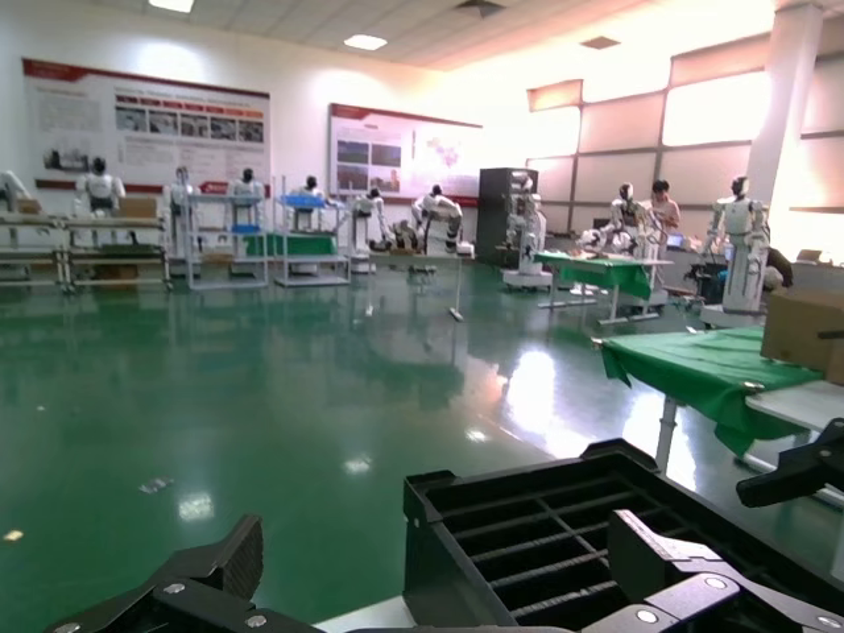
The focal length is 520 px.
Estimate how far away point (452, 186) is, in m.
8.625
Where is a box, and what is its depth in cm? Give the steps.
Pixel: (801, 315)
Endpoints: (802, 365), (809, 290)
Span in the image = √((809 - 802)² + (365 - 290)²) = 75 px
Physical span ≈ 25.6 cm
Depth = focal length · physical span / span in the image = 520 · 25.6 / 75 = 177.5 cm
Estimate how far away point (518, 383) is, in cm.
356.5
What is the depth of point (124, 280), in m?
5.637
